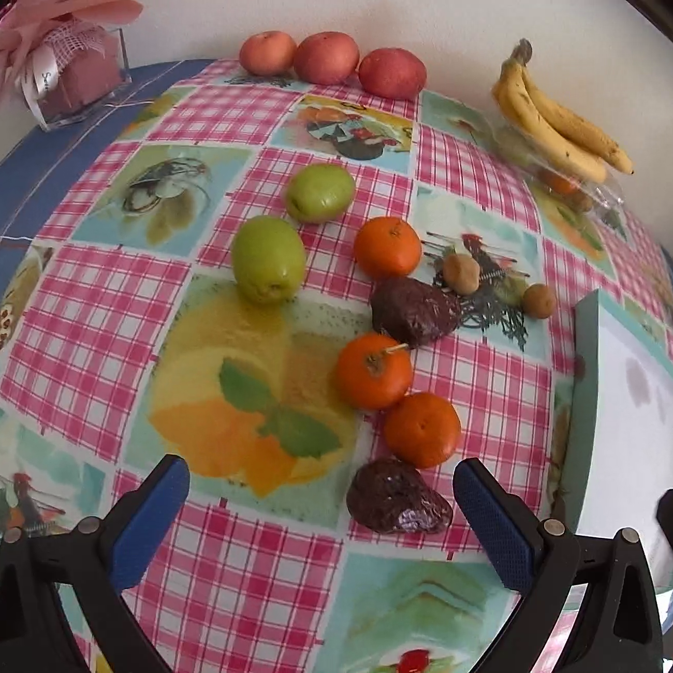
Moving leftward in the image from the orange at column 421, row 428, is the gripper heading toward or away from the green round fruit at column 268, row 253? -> toward
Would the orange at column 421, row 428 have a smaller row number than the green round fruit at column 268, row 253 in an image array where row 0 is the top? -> no
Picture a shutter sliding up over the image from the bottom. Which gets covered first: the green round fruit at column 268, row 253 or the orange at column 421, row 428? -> the orange
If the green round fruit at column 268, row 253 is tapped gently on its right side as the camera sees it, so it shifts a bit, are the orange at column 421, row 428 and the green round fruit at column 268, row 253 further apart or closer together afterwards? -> further apart
